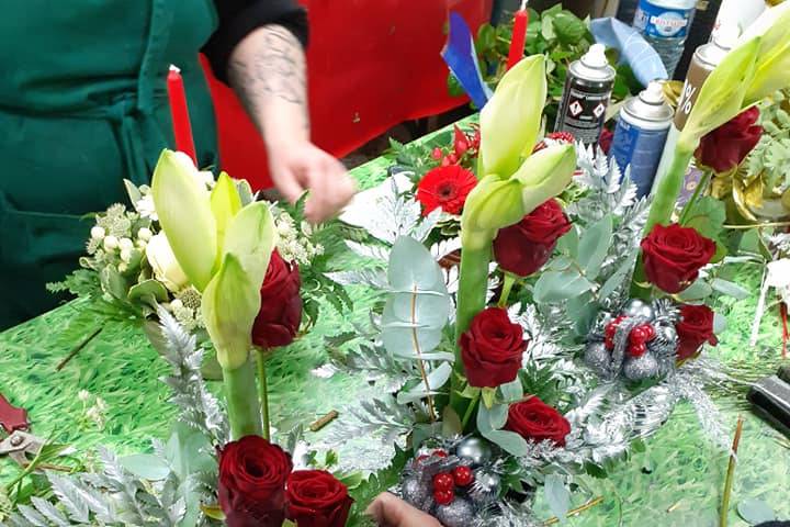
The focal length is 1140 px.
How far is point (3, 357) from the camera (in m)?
1.55
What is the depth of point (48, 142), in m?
1.72
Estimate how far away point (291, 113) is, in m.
1.75
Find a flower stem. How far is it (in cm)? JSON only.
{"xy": [470, 305], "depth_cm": 114.3}
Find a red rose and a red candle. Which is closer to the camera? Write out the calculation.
Red rose: pixel (279, 305), depth ≈ 103.5 cm
Red candle: pixel (180, 114), depth ≈ 132.9 cm
Depths: 103.5 < 132.9
Closer: red rose
